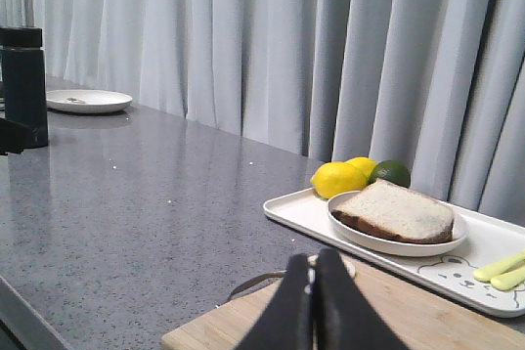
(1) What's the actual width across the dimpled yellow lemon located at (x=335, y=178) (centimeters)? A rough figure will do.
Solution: approximately 5 cm
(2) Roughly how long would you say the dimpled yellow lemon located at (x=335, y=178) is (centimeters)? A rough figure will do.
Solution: approximately 8 cm
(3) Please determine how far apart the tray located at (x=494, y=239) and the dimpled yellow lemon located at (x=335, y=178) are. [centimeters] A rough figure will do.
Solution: approximately 25 cm
